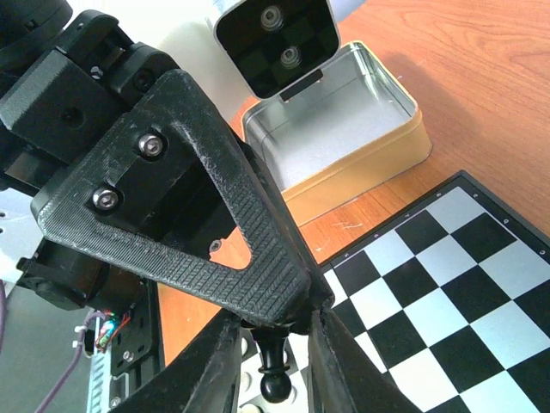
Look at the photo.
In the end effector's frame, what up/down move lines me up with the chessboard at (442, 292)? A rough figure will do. down by 10 cm
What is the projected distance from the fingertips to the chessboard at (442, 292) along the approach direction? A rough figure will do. 12 cm
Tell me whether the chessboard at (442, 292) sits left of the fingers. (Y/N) N
